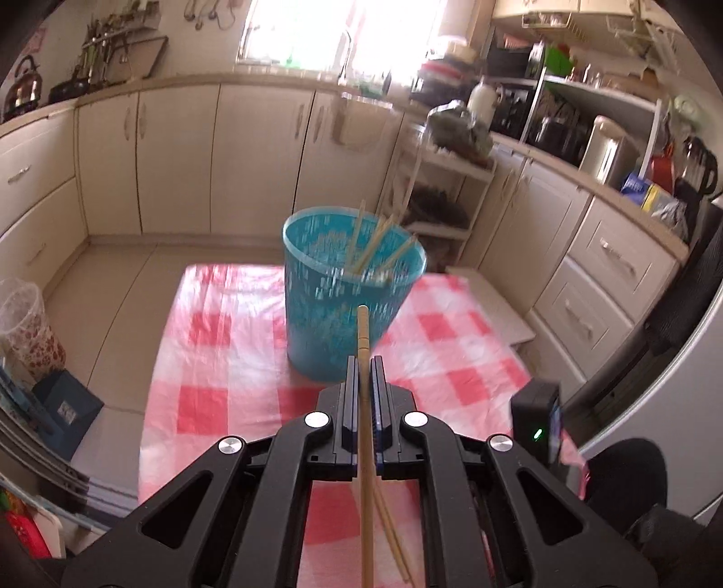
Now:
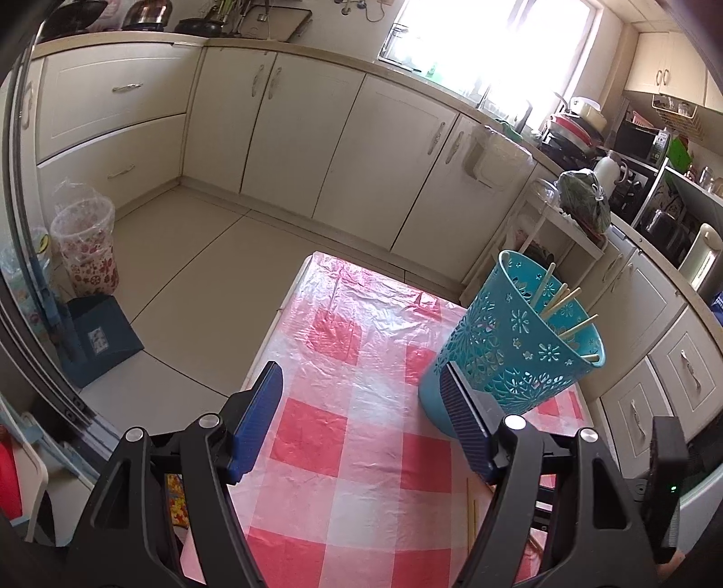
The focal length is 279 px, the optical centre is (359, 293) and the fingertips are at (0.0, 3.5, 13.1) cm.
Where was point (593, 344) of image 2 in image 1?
[419, 263]
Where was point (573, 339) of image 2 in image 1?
[397, 266]
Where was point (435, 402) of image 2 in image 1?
[298, 358]
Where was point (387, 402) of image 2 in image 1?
[260, 368]
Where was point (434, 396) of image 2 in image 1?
[296, 354]
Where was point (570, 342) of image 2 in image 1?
[390, 270]
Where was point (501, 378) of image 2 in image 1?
[328, 323]
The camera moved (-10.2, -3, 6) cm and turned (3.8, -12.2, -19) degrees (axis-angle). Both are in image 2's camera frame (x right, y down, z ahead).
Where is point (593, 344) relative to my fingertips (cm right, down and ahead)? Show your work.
Same point in image 1: (419, 263)
Lens distortion: too large to triangulate
Depth by eye ≈ 18.3 cm
Right of the camera ≈ 21.4 cm
Down from the camera ≈ 4.6 cm
From the fingertips = (right, down, depth) − fingertips = (21.4, 4.6, 18.3) − (0.0, 3.5, 13.1) = (21.4, 1.1, 5.2) cm
Between the fingers? no
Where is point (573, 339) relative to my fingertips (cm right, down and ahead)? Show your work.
Same point in image 1: (397, 266)
Lens distortion: too large to triangulate
Depth by eye ≈ 21.0 cm
Right of the camera ≈ 20.9 cm
Down from the camera ≈ 4.5 cm
From the fingertips = (right, down, depth) − fingertips = (20.9, 4.5, 21.0) − (0.0, 3.5, 13.1) = (20.9, 1.0, 7.9) cm
Between the fingers? no
